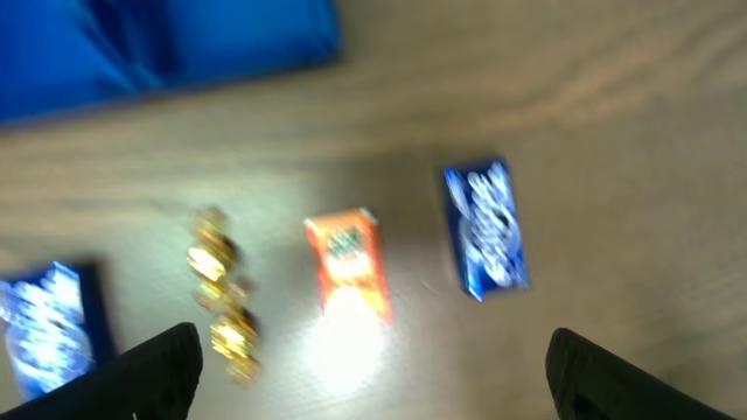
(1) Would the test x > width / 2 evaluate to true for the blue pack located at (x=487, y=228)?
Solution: yes
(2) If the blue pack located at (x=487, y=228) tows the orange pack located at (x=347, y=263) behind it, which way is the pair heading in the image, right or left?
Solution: right
